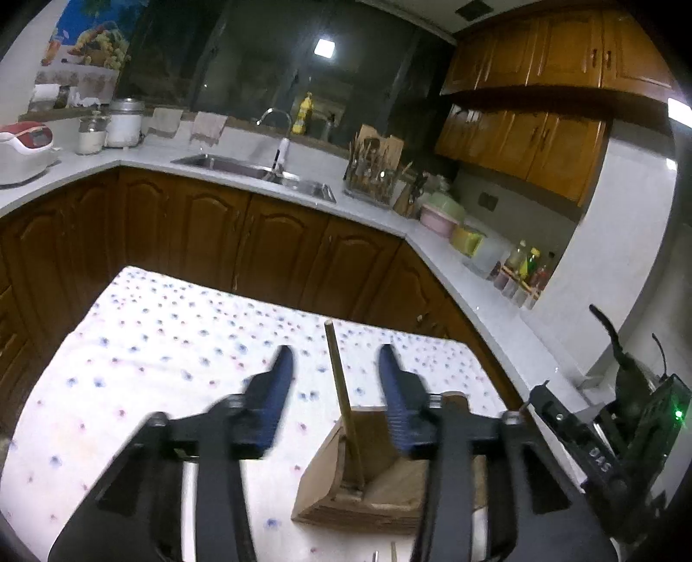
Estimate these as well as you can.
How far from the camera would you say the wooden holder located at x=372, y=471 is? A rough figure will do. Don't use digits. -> Two hundred eight millimetres.
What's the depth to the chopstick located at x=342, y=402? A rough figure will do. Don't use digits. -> One hundred forty-nine millimetres.
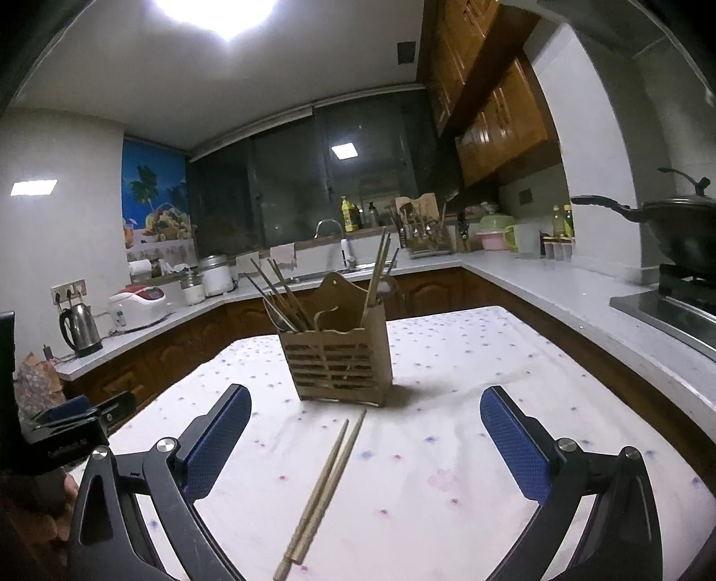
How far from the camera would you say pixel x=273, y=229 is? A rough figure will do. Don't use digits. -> Two thousand one hundred sixty-five millimetres.
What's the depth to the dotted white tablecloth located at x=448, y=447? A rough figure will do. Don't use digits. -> Two hundred fifty-seven millimetres.
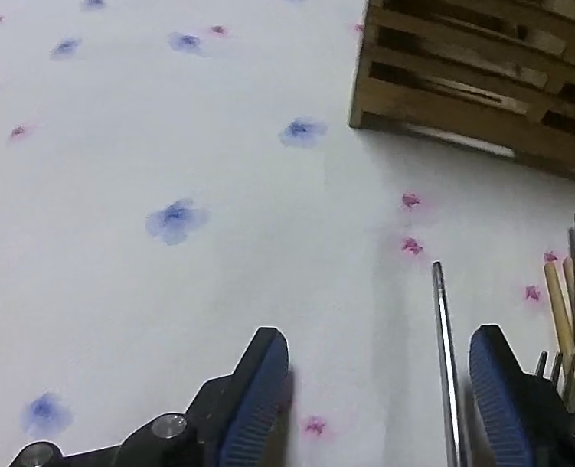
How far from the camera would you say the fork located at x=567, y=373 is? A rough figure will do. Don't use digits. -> One hundred thirty-three millimetres.
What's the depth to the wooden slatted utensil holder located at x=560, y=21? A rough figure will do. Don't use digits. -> One hundred sixteen millimetres.
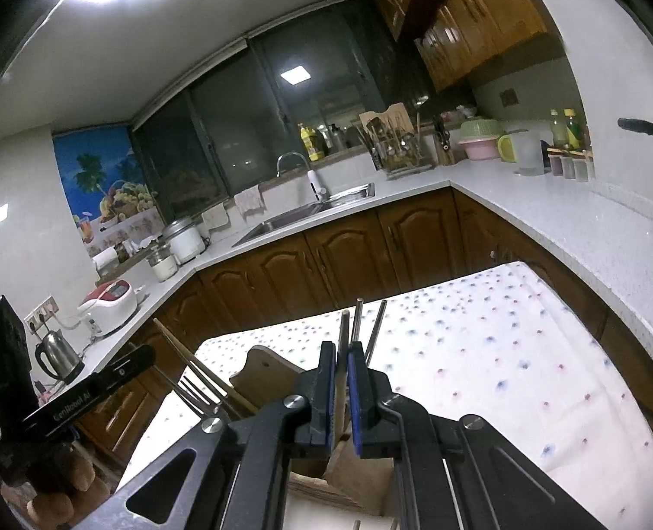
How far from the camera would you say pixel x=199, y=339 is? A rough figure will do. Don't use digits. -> One thousand three hundred six millimetres.
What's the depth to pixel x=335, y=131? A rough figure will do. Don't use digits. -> One thousand five hundred forty-seven millimetres.
